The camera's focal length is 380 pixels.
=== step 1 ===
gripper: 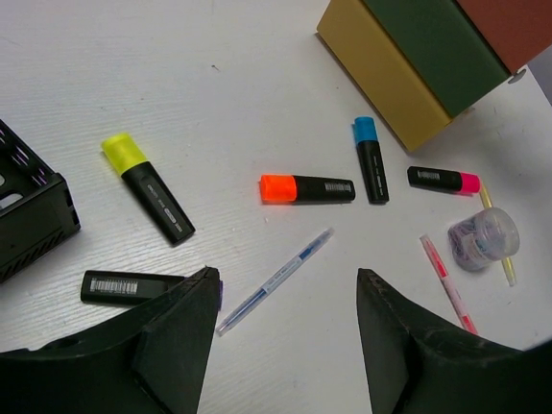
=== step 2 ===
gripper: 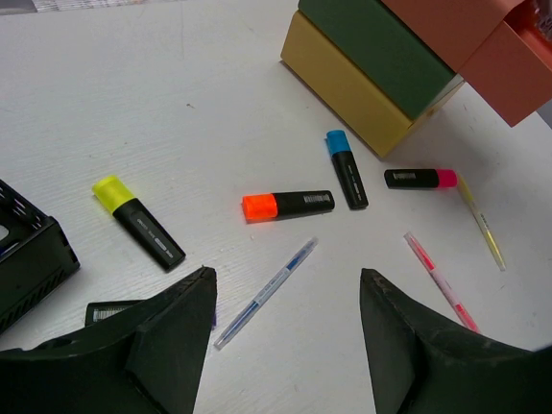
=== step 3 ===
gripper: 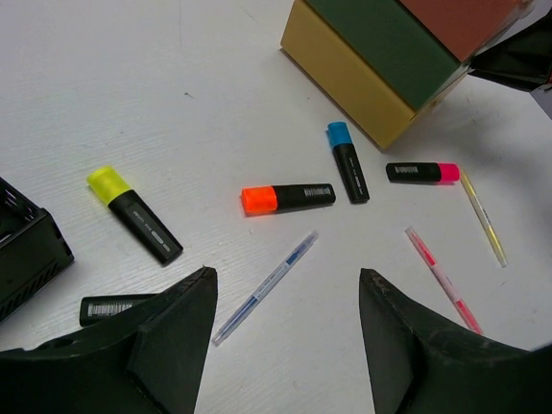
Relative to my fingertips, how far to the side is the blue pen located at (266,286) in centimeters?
Estimate: 2.8 cm to the left.

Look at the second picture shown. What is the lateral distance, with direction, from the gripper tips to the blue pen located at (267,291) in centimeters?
Probably 2.7 cm to the left.

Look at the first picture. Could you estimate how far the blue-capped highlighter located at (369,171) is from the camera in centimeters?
The depth is 42.8 cm.

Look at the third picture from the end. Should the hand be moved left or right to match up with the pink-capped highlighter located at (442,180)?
For the pink-capped highlighter located at (442,180), it's right.

